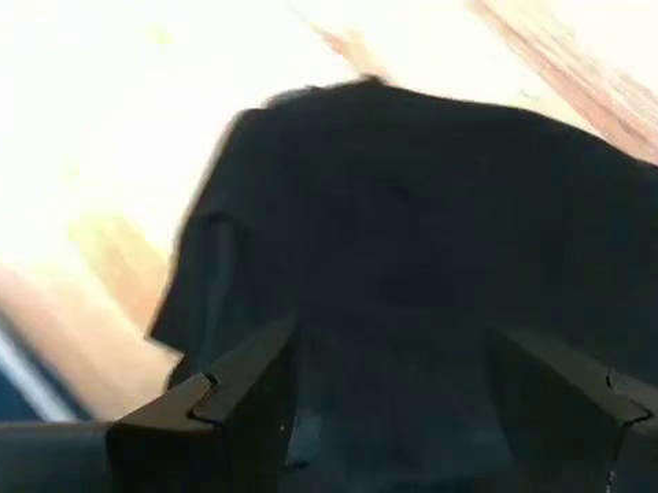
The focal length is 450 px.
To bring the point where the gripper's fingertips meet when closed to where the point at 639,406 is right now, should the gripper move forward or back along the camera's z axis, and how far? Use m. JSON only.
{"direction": "back", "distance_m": 0.049}

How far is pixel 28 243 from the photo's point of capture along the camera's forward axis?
293mm

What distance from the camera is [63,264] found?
0.285 meters

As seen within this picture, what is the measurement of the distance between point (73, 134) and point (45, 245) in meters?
0.074

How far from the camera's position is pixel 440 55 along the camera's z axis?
188 millimetres

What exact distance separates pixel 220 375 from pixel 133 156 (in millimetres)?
215

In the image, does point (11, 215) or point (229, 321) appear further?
point (11, 215)

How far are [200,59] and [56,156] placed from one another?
0.117 m

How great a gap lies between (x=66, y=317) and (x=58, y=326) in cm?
1.0

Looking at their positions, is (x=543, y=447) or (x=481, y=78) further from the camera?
(x=481, y=78)

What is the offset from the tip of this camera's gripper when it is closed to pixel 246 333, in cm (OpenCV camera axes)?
(-5.1, 1.9, 9.1)

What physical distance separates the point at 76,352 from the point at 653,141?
33.2 centimetres

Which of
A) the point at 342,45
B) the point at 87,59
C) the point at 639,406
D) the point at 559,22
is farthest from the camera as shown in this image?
the point at 87,59

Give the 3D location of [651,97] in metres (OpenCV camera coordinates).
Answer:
(0.123, -0.057, 0.164)

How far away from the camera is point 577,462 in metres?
0.066

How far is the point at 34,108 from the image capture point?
10.89 inches

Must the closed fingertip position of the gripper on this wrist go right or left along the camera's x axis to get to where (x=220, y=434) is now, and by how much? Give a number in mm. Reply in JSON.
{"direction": "left", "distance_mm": 29}

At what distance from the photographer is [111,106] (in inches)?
10.07

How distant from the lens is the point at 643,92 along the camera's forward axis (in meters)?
0.164

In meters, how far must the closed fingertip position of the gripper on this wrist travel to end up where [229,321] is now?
0.114

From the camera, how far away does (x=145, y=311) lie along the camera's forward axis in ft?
0.874

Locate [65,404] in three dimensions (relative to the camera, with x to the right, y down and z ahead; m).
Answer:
(-0.162, 0.098, 0.277)

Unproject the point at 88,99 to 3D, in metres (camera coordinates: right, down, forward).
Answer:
(-0.139, -0.085, 0.261)

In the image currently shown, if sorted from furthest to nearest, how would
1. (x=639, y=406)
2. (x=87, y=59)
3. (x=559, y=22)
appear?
(x=87, y=59), (x=559, y=22), (x=639, y=406)

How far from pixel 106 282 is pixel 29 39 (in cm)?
15.2

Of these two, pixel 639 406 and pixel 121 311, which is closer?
pixel 639 406

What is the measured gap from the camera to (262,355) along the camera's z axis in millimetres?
82
